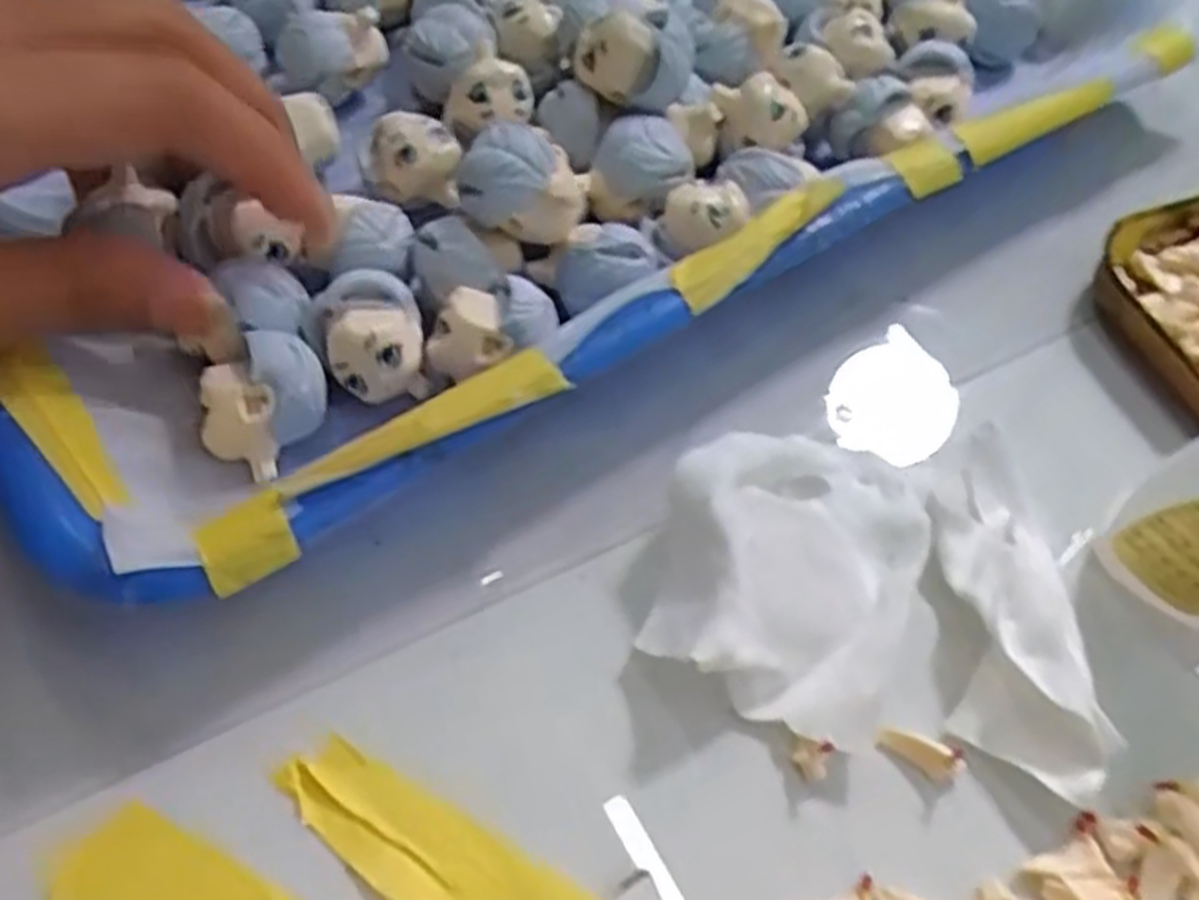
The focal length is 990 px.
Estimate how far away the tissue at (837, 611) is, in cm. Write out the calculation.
Opposite edges: (635, 645), (1084, 645)
Real span ≈ 8.8 cm
Span in the image = 1084 − 635 = 449 px
Distance = focal length × real span ÷ span in the image = 990 × 8.8 ÷ 449 = 19.4 cm
